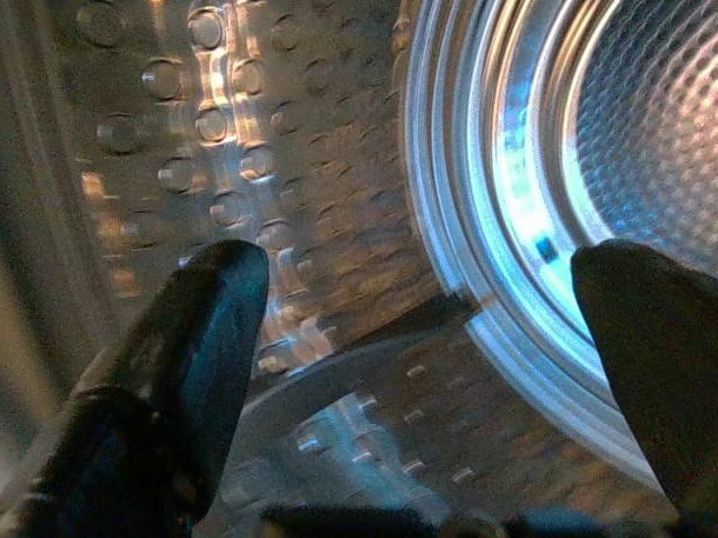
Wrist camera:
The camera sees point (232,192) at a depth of 0.350 m.
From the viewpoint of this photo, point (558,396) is 0.462 m away.
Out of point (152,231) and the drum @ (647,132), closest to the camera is point (152,231).
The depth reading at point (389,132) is 0.450 m.
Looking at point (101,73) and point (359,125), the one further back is point (359,125).
